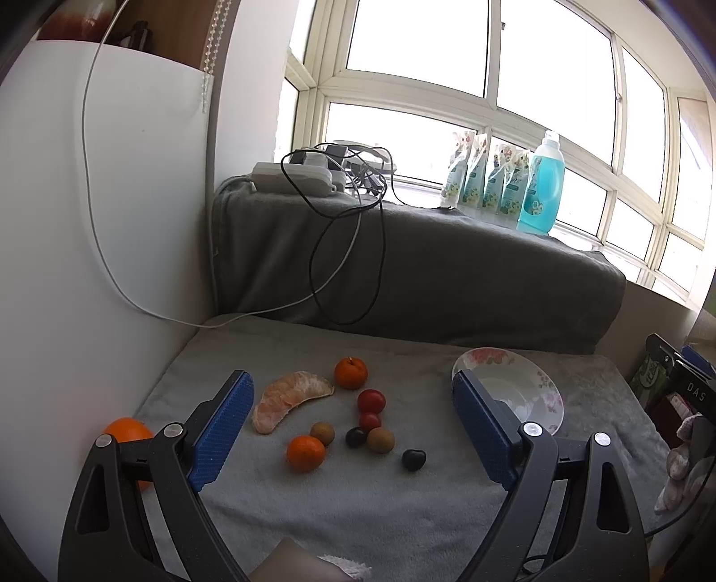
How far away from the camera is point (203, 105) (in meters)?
0.273

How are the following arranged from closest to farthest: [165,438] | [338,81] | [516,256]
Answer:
[165,438] < [516,256] < [338,81]

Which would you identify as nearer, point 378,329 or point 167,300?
point 167,300

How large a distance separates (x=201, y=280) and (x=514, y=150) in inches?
33.88

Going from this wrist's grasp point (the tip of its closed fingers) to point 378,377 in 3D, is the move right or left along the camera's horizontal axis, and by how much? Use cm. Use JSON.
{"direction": "right", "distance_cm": 3.5}

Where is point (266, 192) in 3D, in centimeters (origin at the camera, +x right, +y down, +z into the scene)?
(-13.0, -16.0, 38.1)

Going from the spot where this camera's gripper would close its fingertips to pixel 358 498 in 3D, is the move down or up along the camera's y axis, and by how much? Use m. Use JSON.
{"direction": "down", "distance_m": 0.149}

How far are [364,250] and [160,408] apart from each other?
1.121 ft

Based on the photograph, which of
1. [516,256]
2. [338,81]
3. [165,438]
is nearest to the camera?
[165,438]

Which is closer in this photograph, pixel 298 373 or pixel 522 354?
pixel 298 373

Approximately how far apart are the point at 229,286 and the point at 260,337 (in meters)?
0.104

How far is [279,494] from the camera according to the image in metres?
0.196

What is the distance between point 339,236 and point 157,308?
266mm

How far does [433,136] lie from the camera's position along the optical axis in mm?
959

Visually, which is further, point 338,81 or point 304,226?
point 338,81

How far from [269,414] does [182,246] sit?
9.81 inches

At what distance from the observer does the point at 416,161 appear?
1018mm

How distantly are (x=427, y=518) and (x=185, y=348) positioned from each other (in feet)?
1.201

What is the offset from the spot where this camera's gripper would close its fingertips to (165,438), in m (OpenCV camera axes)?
(-0.058, 0.008, -0.068)

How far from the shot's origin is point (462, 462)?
0.245 m

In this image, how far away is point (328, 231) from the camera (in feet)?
1.238

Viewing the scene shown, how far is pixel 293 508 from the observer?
0.609 feet

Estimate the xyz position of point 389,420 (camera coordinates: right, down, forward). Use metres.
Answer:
(0.043, 0.141, 0.294)

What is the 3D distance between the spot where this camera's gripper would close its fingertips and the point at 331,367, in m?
0.237

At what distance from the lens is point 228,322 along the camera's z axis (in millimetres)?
407

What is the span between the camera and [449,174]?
69.9 cm

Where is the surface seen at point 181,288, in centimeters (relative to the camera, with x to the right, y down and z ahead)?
(-24.1, -1.4, 33.5)
